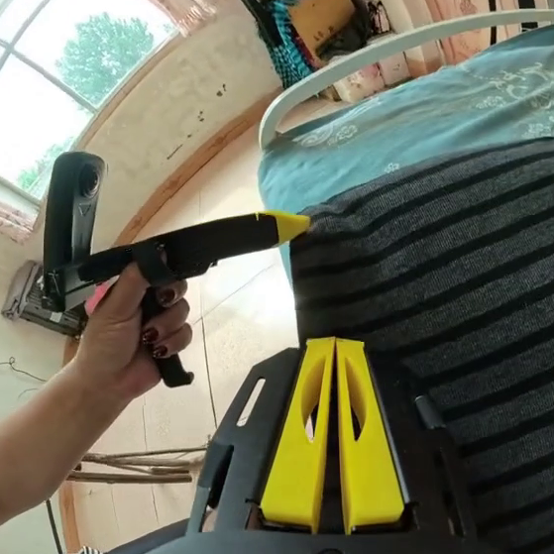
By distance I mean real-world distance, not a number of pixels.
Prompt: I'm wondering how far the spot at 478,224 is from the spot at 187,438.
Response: 148.0 centimetres

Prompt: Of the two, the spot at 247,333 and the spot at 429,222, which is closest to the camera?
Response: the spot at 429,222

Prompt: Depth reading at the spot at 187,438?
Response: 123.6 centimetres

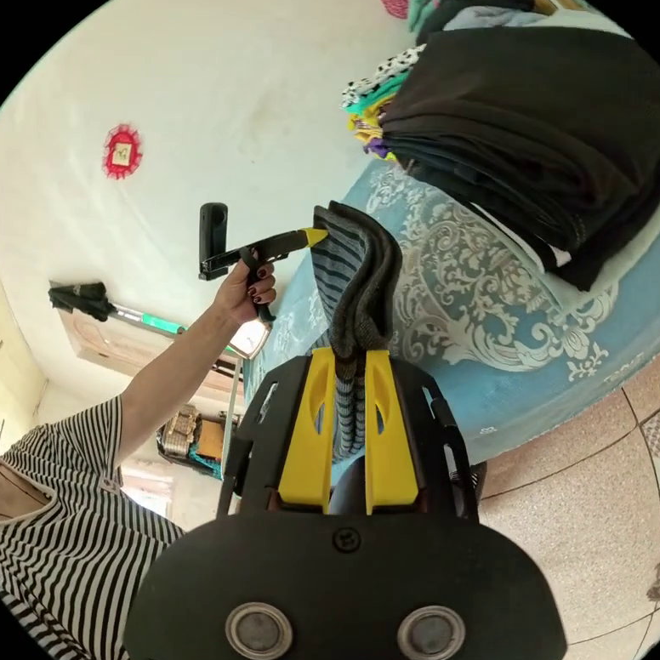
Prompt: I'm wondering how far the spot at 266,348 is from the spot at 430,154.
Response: 130.4 centimetres

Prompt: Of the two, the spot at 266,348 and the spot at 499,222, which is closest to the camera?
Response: the spot at 499,222

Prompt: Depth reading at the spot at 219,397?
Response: 251.4 centimetres

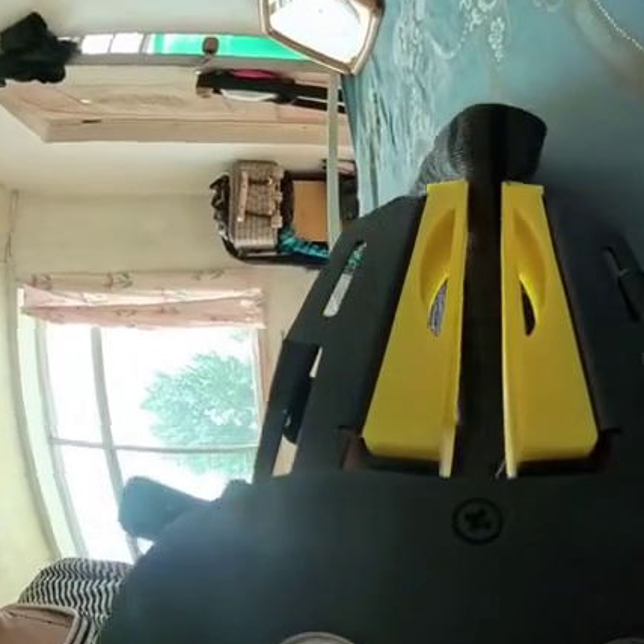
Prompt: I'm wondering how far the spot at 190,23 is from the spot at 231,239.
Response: 158.0 centimetres

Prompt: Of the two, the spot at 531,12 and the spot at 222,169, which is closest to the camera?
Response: the spot at 531,12

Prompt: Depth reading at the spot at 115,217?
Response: 353.5 centimetres

